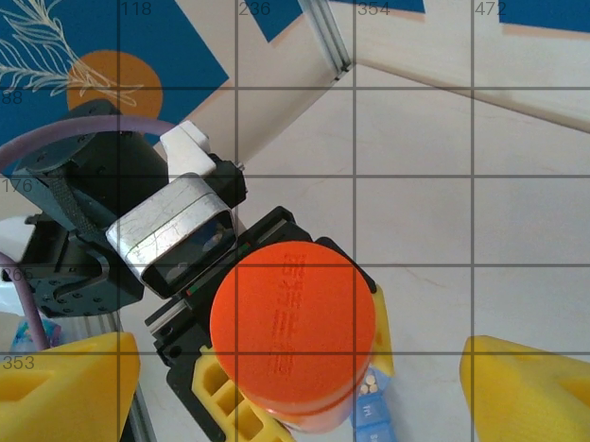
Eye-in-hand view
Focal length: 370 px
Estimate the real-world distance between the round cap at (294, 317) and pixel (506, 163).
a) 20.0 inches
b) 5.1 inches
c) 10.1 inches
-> a)
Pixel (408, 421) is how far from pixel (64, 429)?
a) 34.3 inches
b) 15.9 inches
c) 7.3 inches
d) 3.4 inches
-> b)
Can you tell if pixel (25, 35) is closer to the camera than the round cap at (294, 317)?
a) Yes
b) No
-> b)
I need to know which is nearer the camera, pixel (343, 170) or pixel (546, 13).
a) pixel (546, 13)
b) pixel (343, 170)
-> a)
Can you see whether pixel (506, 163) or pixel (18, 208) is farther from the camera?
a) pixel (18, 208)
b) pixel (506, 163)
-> a)
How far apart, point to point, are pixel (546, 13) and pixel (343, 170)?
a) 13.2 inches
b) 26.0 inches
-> a)
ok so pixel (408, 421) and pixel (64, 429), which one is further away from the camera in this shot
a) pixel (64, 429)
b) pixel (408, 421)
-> b)
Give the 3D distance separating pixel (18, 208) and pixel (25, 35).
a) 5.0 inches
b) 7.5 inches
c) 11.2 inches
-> c)
